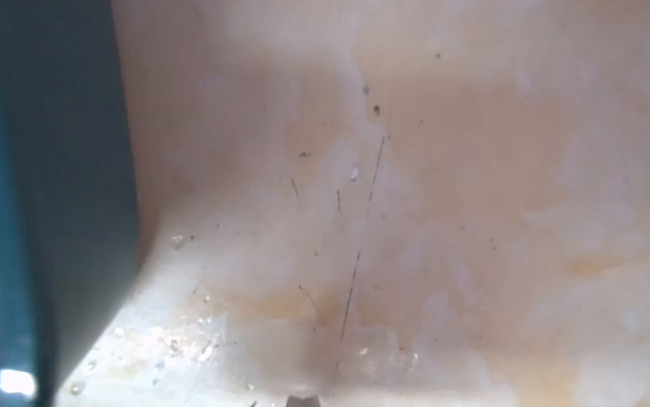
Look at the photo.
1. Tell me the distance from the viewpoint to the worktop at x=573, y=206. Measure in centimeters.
Around 11.7cm
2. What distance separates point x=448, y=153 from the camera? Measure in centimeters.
Around 11.1cm
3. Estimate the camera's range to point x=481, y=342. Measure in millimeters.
Around 119mm
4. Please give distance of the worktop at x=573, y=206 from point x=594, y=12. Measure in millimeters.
Around 48mm
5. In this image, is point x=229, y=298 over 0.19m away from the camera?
No
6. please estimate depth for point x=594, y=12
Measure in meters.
Around 0.111m
